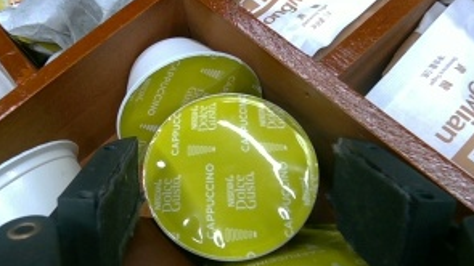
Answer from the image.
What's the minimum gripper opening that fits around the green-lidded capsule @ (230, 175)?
5 cm
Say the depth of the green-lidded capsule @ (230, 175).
10 cm
